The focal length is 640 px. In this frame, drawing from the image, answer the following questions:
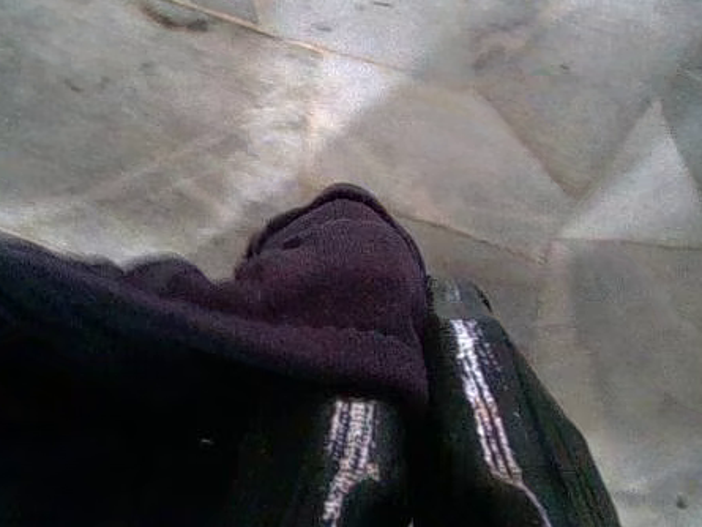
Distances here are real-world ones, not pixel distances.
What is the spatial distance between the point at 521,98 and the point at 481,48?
7.7 centimetres

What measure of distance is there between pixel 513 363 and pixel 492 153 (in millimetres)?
709

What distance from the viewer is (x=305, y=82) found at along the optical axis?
2.467 feet

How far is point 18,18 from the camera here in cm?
76.1

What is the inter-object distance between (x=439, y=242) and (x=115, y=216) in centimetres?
37.5

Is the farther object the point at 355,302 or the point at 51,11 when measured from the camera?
the point at 51,11

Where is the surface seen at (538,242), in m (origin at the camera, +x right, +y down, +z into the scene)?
(0.215, -0.024, 0.741)

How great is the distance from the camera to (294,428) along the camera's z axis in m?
0.060

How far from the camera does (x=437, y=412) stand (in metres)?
0.062

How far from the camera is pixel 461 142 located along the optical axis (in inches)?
29.46

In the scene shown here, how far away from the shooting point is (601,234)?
0.745m

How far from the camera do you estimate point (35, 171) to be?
731 millimetres

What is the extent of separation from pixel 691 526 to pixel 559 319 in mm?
271

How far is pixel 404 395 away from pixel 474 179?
2.309 ft

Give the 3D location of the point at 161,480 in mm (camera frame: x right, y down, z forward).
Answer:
(-27, 31, 88)

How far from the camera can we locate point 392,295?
7.0cm

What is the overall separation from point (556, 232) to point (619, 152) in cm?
12.3

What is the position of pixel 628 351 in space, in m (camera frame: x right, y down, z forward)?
(0.317, 0.101, 0.738)

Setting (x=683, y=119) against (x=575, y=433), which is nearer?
(x=575, y=433)

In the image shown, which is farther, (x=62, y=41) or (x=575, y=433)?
(x=62, y=41)

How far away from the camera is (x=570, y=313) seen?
2.416 ft
